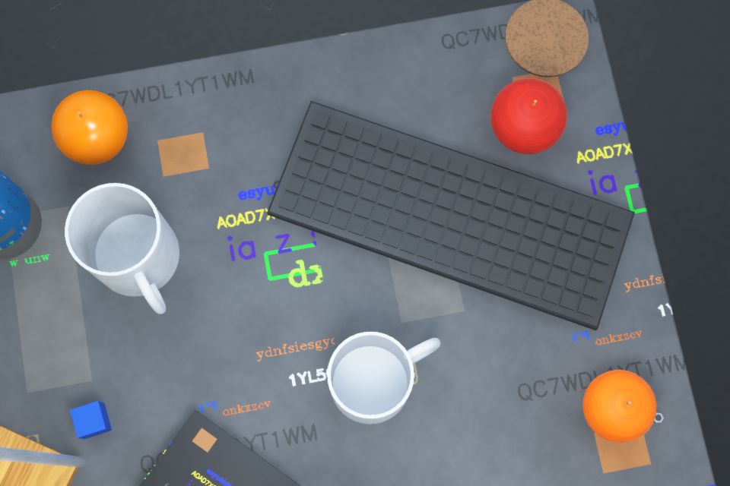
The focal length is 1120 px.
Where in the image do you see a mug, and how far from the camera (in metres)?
[122, 241], 1.161 metres

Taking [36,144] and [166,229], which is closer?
[166,229]

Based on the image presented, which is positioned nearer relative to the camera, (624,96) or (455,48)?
(455,48)

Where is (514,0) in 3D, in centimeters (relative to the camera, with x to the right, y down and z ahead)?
(26.6, -43.3, 199.8)

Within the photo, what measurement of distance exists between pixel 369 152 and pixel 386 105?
0.204 ft

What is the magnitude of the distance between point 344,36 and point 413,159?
16.1cm

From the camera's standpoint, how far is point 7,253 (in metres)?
1.139

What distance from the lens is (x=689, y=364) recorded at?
1859mm

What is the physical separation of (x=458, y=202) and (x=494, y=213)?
39 mm

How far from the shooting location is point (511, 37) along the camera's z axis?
1211 millimetres

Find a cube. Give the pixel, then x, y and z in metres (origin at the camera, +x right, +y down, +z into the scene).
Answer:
[90, 420], at (-0.268, 0.174, 1.097)

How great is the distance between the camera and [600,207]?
116.0 cm

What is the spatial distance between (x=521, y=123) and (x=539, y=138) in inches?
0.97

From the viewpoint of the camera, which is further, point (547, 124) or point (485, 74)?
point (485, 74)

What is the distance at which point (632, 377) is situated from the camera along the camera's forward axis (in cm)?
108.2

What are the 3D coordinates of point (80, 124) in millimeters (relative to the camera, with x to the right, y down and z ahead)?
(-284, -119, 1120)

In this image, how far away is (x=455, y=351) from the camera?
1.142 meters

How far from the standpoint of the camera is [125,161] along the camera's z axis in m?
1.184

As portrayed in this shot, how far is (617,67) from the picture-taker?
1972mm
